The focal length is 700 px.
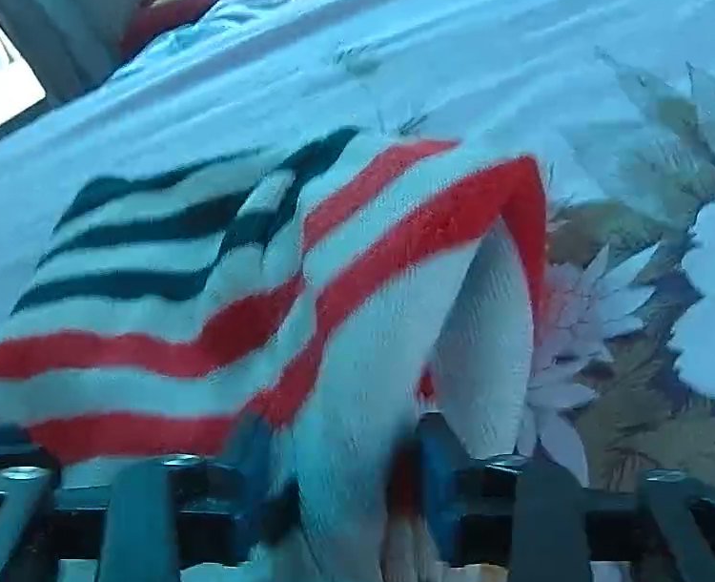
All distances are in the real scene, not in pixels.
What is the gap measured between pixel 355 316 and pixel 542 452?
72mm

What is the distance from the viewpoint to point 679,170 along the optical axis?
229 millimetres

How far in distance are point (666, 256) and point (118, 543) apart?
18.8cm

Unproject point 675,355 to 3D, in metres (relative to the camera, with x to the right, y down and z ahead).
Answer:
(0.089, 0.019, 0.186)

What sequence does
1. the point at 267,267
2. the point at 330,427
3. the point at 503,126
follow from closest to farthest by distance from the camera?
the point at 330,427 < the point at 267,267 < the point at 503,126

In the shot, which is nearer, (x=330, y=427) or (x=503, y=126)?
(x=330, y=427)

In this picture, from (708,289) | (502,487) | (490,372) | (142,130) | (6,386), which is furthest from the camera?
(142,130)

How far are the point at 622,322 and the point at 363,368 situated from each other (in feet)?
0.317

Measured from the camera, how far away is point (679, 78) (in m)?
0.257

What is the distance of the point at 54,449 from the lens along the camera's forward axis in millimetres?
204

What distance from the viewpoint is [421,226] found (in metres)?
0.166

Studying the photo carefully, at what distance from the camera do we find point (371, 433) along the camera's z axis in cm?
13.8

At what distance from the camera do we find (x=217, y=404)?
19.0 centimetres

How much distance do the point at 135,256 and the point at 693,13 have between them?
26.6cm

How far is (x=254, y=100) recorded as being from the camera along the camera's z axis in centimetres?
41.5

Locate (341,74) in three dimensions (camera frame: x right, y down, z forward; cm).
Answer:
(-0.9, -12.0, 38.6)

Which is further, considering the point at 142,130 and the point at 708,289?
the point at 142,130

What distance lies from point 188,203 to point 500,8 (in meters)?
0.194

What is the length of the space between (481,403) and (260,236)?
101 millimetres

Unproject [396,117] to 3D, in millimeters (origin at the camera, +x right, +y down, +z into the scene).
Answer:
(19, -82, 334)

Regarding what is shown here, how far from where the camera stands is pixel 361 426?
13.8 centimetres

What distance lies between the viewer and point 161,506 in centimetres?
8.1

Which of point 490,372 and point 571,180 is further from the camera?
point 571,180
